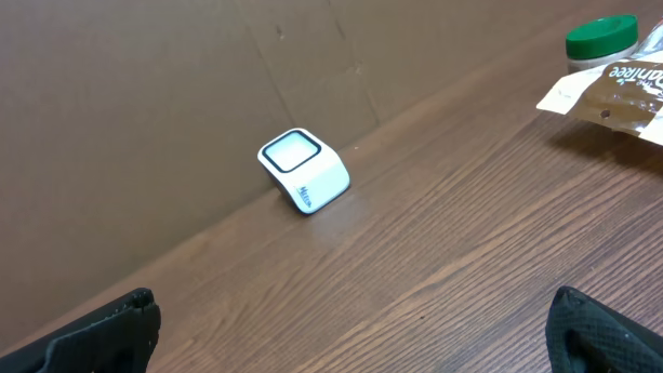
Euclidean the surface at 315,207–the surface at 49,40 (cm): 43.3
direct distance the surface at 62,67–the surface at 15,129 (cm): 11.3
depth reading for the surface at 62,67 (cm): 49.1
